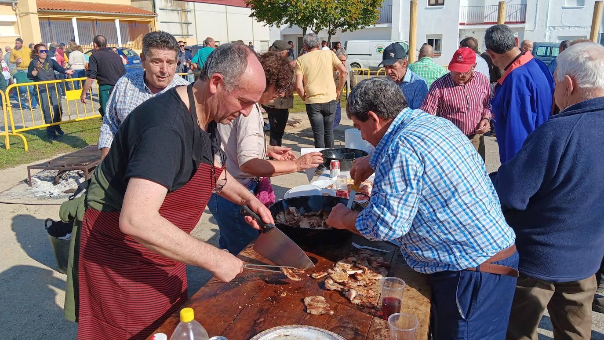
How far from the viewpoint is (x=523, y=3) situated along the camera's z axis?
98.0 feet

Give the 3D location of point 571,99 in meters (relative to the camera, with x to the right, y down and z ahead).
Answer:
(1.44, -0.37, 2.40)

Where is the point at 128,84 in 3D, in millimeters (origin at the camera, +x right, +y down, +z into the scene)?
(-1485, -729, 3848)

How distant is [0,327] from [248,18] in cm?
4157

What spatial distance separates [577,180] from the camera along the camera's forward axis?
7.15ft

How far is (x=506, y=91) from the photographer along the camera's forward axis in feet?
13.4

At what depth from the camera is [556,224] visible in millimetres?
2281

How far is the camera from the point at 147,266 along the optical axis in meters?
2.14

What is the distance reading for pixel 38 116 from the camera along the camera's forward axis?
12.5 m

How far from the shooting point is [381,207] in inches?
75.7

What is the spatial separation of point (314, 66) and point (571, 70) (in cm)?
518

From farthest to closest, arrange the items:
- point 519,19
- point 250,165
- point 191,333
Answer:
1. point 519,19
2. point 250,165
3. point 191,333

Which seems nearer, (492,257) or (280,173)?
(492,257)

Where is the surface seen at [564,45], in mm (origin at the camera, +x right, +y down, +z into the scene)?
(4863, -2315, 8352)

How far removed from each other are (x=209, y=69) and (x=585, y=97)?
1.90m

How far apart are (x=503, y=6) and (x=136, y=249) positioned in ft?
46.4

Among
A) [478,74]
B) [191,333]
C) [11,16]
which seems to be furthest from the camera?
[11,16]

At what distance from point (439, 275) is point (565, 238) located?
0.73 m

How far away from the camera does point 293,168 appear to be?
3352 millimetres

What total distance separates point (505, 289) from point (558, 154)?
2.29 ft

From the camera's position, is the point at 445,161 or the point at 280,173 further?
the point at 280,173

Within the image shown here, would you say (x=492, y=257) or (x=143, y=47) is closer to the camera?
(x=492, y=257)

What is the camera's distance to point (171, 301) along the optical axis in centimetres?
230
